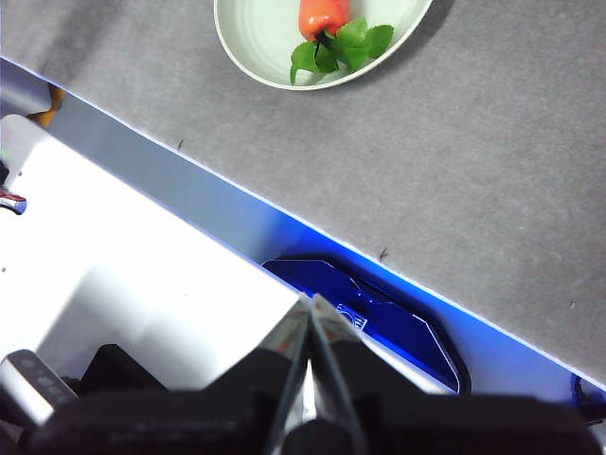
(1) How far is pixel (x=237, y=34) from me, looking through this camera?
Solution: ~40.0 cm
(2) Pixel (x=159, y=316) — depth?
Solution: ~38.6 cm
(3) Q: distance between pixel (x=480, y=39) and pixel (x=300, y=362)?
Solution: ~31.6 cm
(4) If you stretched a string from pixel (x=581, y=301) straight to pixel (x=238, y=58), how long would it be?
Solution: ~32.7 cm
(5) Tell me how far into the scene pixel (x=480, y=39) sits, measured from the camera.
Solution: ~32.9 cm
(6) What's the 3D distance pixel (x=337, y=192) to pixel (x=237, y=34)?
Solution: ~18.4 cm
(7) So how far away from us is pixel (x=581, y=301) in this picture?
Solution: ~28.1 cm
